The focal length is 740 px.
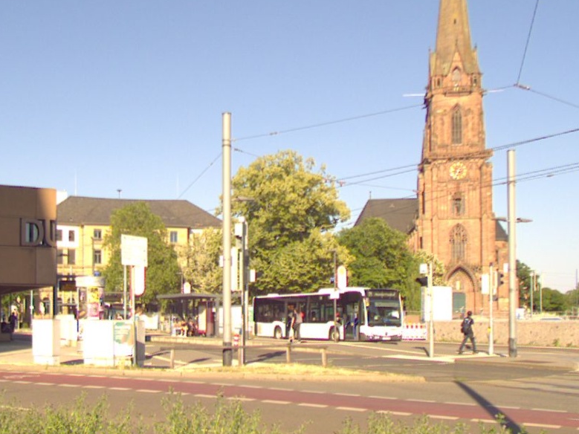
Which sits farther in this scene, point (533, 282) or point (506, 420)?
point (533, 282)

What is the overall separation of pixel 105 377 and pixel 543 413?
382 inches

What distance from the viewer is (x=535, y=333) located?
42309 millimetres

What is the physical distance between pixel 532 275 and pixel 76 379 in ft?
142

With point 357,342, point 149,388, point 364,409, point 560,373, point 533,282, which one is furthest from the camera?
point 533,282

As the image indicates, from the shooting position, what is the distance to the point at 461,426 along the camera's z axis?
10.4 metres

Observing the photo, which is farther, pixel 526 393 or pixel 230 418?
pixel 526 393

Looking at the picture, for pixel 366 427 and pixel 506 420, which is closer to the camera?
pixel 366 427

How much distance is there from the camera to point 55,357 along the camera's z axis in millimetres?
21036

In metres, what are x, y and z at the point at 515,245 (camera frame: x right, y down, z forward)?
(7.74, 1.05, 27.47)

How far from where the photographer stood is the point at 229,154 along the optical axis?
21605 mm

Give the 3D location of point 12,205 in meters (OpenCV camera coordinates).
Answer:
(-13.35, -0.64, 34.47)

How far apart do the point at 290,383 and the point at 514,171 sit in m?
15.0

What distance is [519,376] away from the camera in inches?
819

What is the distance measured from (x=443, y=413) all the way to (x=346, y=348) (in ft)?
73.8

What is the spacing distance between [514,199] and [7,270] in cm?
2229

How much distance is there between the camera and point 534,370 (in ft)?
75.7

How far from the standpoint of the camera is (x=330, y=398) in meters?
13.3

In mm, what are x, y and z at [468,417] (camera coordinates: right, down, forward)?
(2656, 2943, 11446)

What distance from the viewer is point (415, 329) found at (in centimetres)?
5211

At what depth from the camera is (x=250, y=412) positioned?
1139 centimetres

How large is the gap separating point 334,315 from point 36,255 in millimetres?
16077

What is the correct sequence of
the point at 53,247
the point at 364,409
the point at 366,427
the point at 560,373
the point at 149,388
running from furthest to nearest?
1. the point at 53,247
2. the point at 560,373
3. the point at 149,388
4. the point at 364,409
5. the point at 366,427
